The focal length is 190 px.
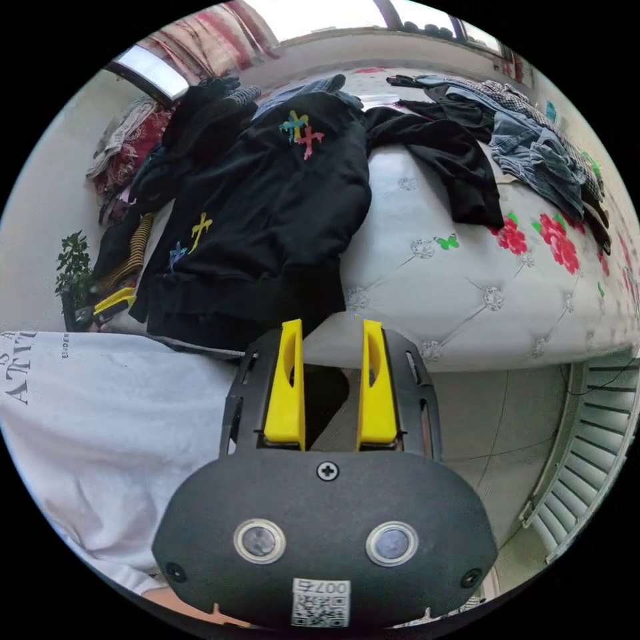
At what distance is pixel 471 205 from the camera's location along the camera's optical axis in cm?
18.1

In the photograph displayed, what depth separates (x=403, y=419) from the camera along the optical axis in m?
0.062

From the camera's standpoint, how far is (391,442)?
58 mm

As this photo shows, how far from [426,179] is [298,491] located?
1.397ft

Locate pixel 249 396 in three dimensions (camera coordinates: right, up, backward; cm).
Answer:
(-3.1, -3.0, -7.3)

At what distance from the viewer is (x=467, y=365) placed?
0.649ft

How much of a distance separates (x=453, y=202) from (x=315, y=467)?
1.150ft

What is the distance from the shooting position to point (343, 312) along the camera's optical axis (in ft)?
0.823

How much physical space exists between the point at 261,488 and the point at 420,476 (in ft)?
0.152

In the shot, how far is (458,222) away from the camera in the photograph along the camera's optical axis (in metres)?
0.218

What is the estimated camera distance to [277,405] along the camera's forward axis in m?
0.070

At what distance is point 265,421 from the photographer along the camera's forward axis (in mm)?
65

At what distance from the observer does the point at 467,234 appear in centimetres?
21.1

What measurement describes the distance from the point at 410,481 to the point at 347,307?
0.730 feet

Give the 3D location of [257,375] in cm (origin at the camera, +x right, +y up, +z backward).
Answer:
(-3.0, -2.3, -8.2)

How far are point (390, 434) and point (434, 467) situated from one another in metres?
0.020

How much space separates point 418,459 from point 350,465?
21 mm

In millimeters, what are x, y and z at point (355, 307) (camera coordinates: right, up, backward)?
(45, 25, -246)
